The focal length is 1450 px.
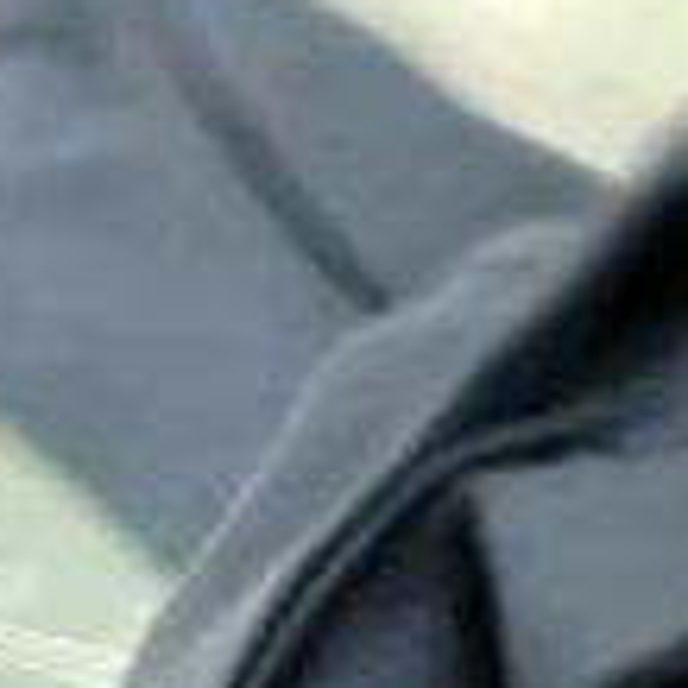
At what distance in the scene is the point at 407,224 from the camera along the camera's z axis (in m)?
0.41

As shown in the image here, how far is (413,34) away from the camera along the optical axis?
1.433ft

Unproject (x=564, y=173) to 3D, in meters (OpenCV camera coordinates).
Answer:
(0.057, -0.044, 0.401)

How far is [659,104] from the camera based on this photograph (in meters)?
0.40

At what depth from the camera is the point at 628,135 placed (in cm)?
39.7

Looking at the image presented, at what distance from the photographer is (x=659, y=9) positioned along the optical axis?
399 mm

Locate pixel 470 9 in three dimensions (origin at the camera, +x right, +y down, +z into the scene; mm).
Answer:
(34, -92, 428)

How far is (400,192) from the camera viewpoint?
40.9 cm

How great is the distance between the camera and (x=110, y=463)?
444mm

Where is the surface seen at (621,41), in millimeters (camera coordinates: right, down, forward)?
(71, -77, 403)

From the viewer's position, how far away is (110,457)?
0.45 meters

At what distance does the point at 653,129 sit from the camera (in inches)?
15.49
